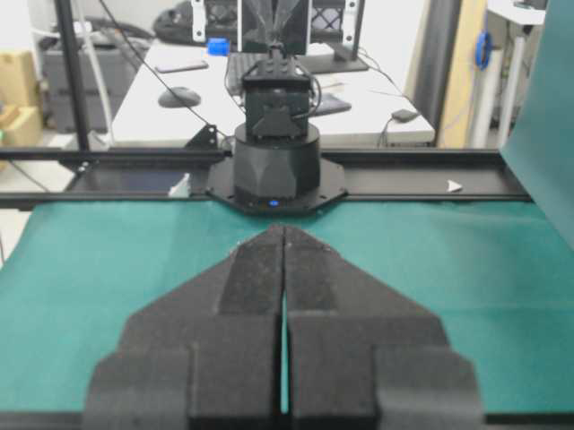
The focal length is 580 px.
Prompt: What's the as-the-crow-flies distance from pixel (290, 264) to pixel (20, 113)?
1) 172.8 cm
2) 347.1 cm
Response: 2) 347.1 cm

Prompt: Say the depth of pixel (472, 167).
1) 44.5 cm
2) 93.8 cm
Response: 2) 93.8 cm

Prompt: I need the actual distance from pixel (261, 184) to pixel (472, 167), not the on-screen one.
1) 11.6 cm
2) 20.9 cm
3) 37.7 cm
4) 6.5 cm
Response: 3) 37.7 cm

Prompt: pixel (20, 113) or pixel (290, 264) nearer to camera
1) pixel (20, 113)
2) pixel (290, 264)
Response: 2) pixel (290, 264)

Prompt: Distance from camera: which is greater, pixel (261, 184) or pixel (17, 159)?
1) pixel (17, 159)
2) pixel (261, 184)
Response: 1) pixel (17, 159)

